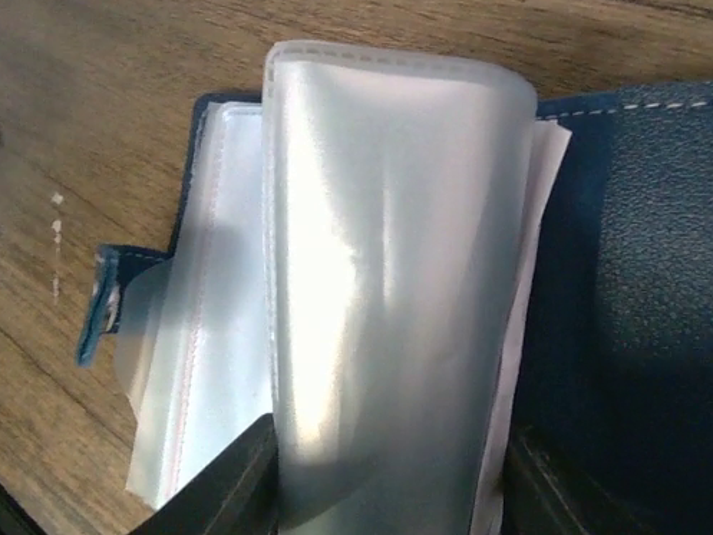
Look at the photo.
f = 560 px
How far does the navy cover located at [705, 336] lie from the point of view of this shot, in centimetres?

8.4 centimeters

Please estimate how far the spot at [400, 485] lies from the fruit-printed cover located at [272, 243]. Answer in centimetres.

fruit-printed cover not found

Give an estimate of the distance between the spot at [395, 224] and the spot at [465, 289]. Answer in centimetres.

1.2 centimeters

